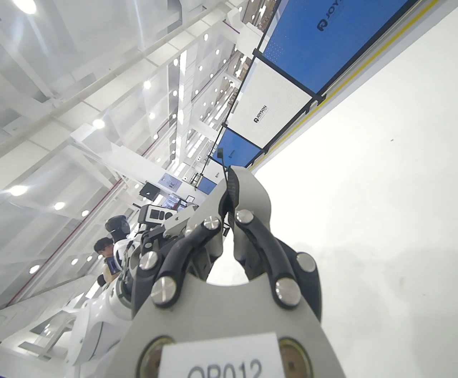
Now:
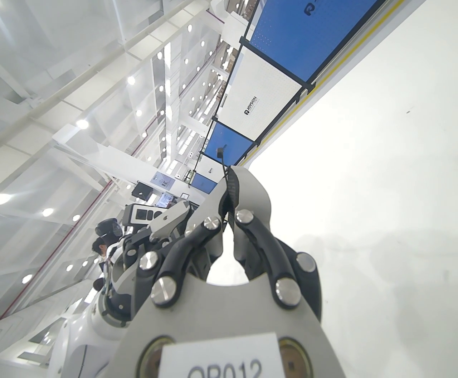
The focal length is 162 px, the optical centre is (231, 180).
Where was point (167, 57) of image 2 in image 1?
[182, 64]
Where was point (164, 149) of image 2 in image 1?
[174, 152]
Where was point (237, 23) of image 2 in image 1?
[252, 34]
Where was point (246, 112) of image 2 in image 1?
[255, 120]
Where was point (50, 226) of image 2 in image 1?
[60, 219]
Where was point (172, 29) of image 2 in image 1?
[189, 38]
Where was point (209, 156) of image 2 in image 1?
[216, 161]
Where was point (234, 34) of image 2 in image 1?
[248, 44]
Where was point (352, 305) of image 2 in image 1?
[334, 303]
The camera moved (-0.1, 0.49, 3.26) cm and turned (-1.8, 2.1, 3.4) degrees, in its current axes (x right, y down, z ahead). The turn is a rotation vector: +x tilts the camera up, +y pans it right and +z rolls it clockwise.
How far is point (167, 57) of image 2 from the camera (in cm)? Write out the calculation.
Same point in image 1: (182, 64)
Lens distortion: small
With the camera's turn undone = (182, 64) rotated by (1.8, -2.1, -3.4) degrees = (167, 58)
Parallax in y = 58 - 57 = 1 px, too small to triangulate
Depth ≈ 472.3 cm
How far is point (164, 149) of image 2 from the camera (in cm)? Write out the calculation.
Same point in image 1: (174, 152)
Lens distortion: small
With the camera's turn undone = (174, 152) rotated by (1.8, -2.1, -3.4) degrees = (165, 150)
Parallax in x = 165 - 164 = 1 px, too small to triangulate
Depth ≈ 655.6 cm
